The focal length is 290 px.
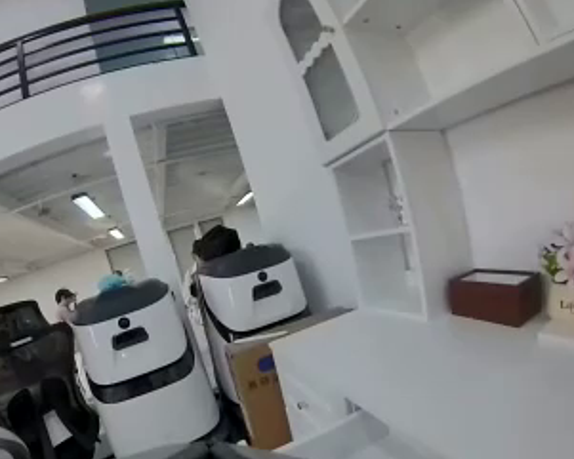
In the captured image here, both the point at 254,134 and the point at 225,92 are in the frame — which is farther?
the point at 225,92

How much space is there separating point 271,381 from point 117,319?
747 mm

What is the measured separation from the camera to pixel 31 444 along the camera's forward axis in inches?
26.51

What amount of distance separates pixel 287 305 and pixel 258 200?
1.069 meters

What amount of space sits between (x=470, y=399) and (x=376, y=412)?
0.155 m

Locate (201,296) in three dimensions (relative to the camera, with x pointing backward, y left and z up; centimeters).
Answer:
(-162.7, 50.6, -39.0)

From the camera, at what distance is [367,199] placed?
1.060 m

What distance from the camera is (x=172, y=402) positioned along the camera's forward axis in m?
1.096

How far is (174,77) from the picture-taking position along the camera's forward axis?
231.3 centimetres

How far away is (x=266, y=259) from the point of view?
1.553m

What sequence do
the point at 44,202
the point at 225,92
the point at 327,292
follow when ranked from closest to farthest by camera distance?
the point at 327,292 → the point at 225,92 → the point at 44,202

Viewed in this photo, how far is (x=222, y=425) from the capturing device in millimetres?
1285

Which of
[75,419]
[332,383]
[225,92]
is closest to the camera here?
[332,383]

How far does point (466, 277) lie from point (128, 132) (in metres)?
2.352

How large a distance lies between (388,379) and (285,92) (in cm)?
151.1

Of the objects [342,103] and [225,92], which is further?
[225,92]

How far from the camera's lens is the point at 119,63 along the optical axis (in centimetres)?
230.5

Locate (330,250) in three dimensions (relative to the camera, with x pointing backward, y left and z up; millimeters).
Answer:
(-1576, -235, -108)

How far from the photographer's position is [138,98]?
2.156m

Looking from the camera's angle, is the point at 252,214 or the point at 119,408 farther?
the point at 252,214

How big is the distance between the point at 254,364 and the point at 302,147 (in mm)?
1133

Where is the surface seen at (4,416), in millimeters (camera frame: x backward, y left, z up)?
(-641, 1146, -723)

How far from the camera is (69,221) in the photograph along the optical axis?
3.811 metres
